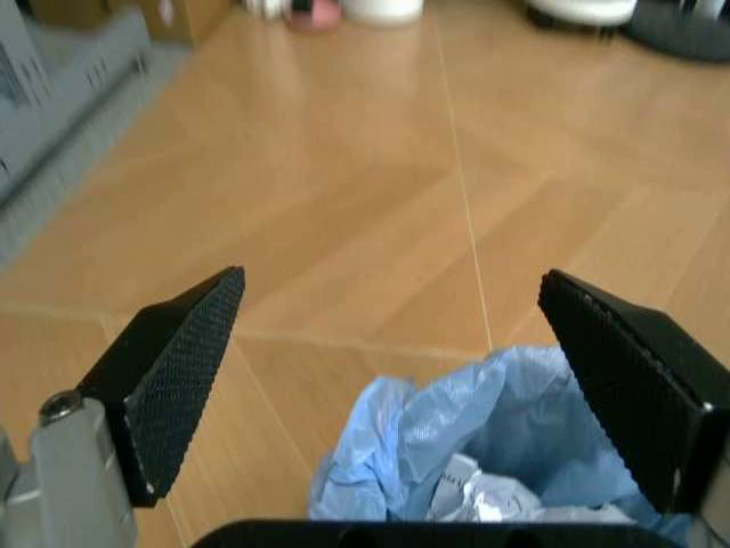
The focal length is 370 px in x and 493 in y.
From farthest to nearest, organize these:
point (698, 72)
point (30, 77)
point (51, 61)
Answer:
point (698, 72) → point (51, 61) → point (30, 77)

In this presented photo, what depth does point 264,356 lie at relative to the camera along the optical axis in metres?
0.541

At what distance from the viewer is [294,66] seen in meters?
1.116

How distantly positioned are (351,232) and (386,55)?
0.693 metres

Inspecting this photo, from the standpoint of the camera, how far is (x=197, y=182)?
0.773 metres

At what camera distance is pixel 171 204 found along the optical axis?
72.9 centimetres

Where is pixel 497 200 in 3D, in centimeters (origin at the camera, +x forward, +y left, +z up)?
(77.4, -28.6, 12.0)

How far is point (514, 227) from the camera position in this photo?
2.376 ft

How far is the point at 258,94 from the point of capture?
1005 millimetres

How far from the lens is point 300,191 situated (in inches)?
30.19

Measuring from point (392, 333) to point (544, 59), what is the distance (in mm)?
1059

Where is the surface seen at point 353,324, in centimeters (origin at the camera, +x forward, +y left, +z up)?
(57.8, 1.4, -5.7)

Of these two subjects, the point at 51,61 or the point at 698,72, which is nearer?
the point at 51,61

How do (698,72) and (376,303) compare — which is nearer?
(376,303)

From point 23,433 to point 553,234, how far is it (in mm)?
868

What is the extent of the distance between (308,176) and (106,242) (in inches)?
15.36

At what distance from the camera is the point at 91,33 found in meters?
1.170

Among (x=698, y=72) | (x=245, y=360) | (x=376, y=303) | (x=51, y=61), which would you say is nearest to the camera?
(x=245, y=360)

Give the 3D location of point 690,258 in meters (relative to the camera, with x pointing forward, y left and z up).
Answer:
(0.695, -0.626, 0.026)

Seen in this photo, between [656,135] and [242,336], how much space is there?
1.096 metres

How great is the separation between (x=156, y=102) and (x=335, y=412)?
0.840 metres

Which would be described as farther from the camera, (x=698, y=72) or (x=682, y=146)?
(x=698, y=72)

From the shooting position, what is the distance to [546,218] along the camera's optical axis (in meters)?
0.747
